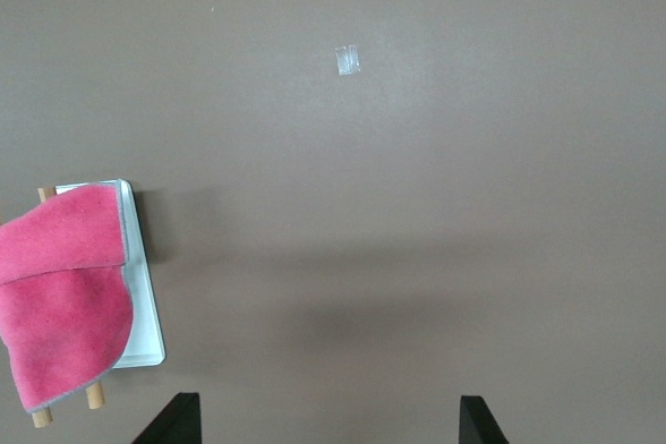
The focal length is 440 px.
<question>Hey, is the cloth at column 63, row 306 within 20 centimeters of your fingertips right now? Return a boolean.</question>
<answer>False</answer>
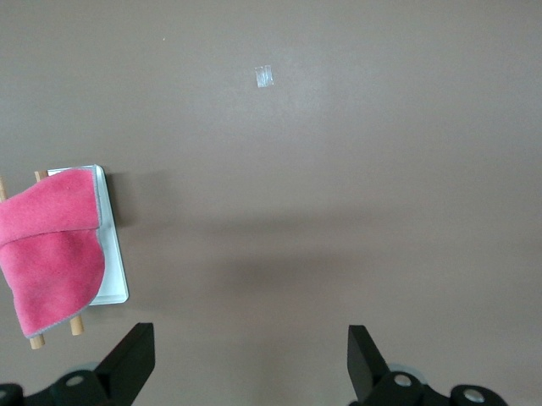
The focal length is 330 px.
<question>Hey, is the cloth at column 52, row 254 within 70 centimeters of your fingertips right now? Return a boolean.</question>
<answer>True</answer>
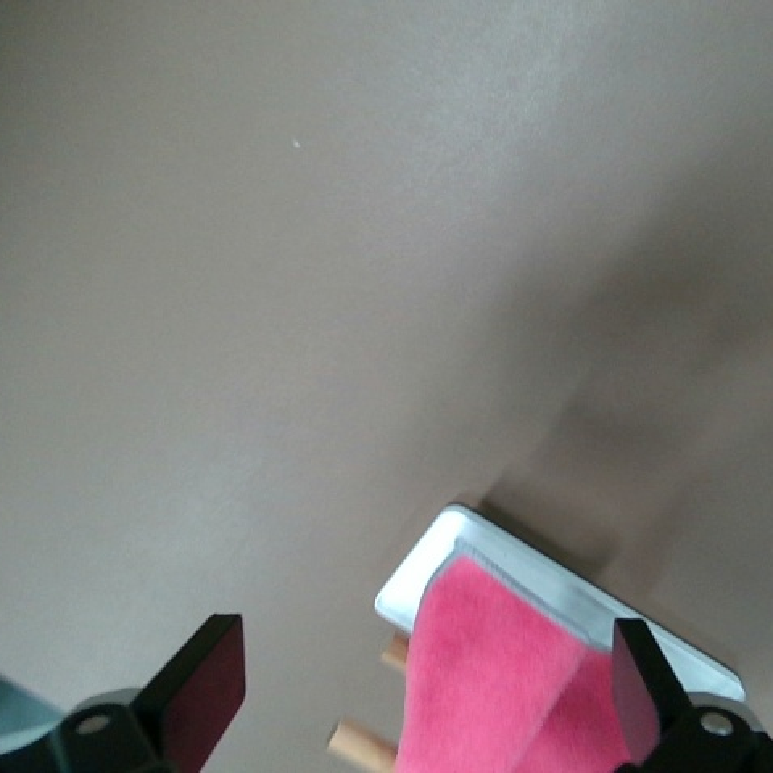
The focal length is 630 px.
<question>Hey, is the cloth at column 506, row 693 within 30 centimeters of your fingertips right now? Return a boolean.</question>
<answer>True</answer>
